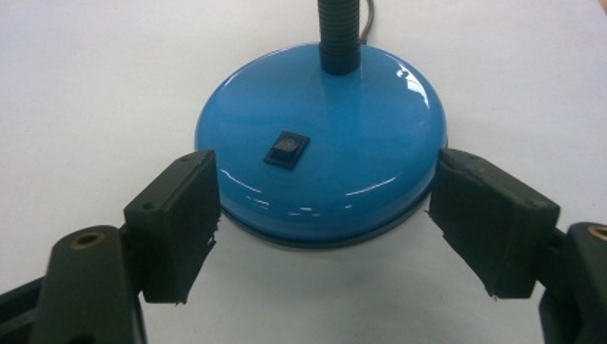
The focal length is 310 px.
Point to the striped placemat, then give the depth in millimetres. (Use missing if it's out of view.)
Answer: missing
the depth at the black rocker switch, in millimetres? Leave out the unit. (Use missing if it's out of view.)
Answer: 153
